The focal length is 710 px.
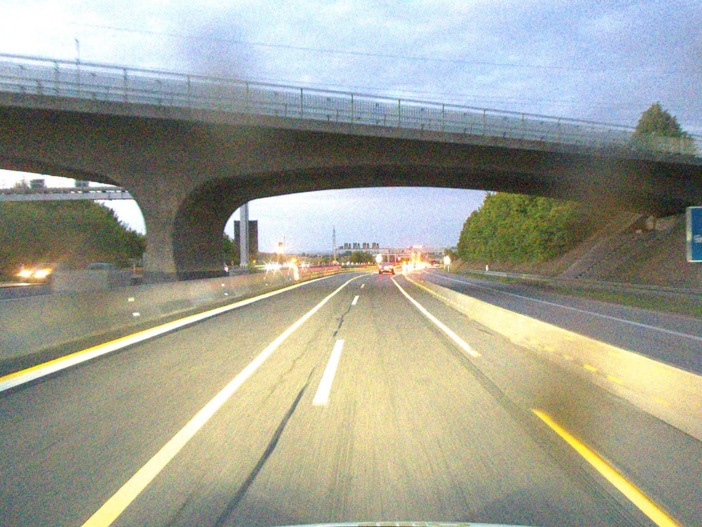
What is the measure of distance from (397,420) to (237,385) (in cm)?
259

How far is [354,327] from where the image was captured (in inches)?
634

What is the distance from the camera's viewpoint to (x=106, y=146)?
29857mm

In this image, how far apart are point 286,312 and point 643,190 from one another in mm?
31791

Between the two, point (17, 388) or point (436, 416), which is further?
point (17, 388)

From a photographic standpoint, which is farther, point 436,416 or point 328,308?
point 328,308

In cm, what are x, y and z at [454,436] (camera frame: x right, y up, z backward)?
(91, -145, -621)

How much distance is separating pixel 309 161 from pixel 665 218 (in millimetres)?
30573

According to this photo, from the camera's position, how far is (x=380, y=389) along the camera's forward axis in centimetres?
846

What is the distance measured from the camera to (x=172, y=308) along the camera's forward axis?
63.9 ft

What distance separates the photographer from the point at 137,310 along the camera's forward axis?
54.7 feet

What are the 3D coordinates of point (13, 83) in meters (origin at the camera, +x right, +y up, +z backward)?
(-12.16, 6.19, -25.97)

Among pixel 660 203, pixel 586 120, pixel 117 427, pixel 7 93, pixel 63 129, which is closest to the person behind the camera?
pixel 117 427

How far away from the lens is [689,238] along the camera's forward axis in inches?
1026

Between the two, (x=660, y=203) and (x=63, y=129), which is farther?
(x=660, y=203)

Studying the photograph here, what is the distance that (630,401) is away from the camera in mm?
7731

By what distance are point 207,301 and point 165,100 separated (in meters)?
9.60

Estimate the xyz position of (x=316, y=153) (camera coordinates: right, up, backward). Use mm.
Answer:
(-1619, 4976, -33887)

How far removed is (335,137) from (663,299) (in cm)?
1568

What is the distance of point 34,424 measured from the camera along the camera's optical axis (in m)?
6.61

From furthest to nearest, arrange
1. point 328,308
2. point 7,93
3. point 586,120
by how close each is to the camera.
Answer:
point 586,120
point 7,93
point 328,308

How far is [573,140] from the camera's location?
38.2 metres

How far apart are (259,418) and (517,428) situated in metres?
2.47
